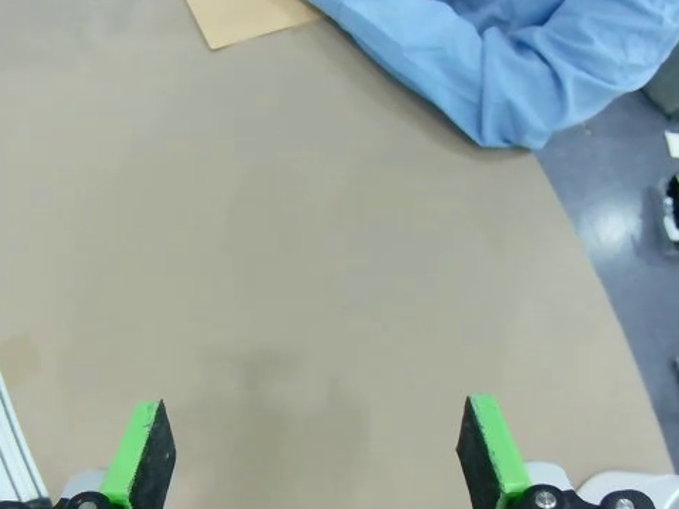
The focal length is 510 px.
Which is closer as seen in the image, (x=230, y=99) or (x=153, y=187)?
(x=153, y=187)

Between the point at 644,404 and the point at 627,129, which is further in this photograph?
the point at 627,129

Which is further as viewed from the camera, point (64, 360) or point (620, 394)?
point (620, 394)

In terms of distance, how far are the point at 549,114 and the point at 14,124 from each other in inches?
21.81

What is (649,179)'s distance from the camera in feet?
5.66

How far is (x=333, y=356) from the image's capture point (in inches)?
17.78

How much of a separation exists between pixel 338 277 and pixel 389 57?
0.769 ft

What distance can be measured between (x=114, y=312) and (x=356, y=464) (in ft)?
0.83

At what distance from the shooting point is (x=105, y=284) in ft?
1.42

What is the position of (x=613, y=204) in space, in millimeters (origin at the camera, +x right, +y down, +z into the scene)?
(969, -180, 1647)

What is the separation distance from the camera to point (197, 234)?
0.46 m

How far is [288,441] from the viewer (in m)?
0.42

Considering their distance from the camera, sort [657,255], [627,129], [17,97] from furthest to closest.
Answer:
[627,129] > [657,255] > [17,97]

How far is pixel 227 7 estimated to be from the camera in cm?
53.3

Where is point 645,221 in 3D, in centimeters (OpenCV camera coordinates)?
(112.4, -12.5, 166.2)

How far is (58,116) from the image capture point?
0.47 meters

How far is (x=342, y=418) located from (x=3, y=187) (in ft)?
1.31

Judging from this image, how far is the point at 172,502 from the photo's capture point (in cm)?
39.2

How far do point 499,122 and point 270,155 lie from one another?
23.7 centimetres

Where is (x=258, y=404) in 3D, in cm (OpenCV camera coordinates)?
(-6.9, 12.9, 42.8)

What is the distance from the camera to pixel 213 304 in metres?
0.45

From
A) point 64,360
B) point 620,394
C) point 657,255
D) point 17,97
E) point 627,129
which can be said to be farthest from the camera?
point 627,129

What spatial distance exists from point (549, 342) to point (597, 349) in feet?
0.21
